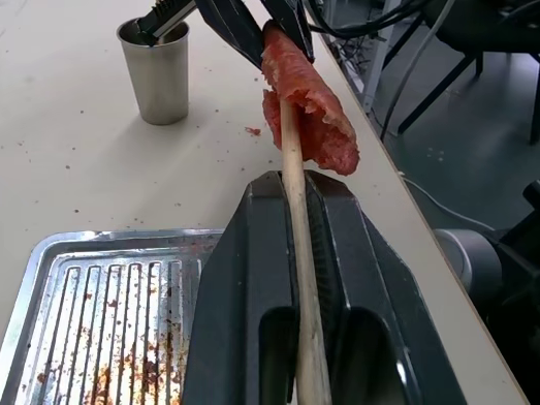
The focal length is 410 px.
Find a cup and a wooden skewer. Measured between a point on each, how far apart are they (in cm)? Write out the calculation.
Cup: at (157, 68), depth ≈ 33.8 cm
Wooden skewer: at (314, 390), depth ≈ 6.0 cm
Gap in the image plane ≈ 14.3 cm
Depth gap = 33.8 - 6.0 = 27.8 cm
Total distance = √(gap in the image plane² + depth gap²) = √(14.3² + 27.8²) = 31.3 cm
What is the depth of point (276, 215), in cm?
7.2
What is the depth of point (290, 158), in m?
0.094
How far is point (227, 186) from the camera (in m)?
0.322
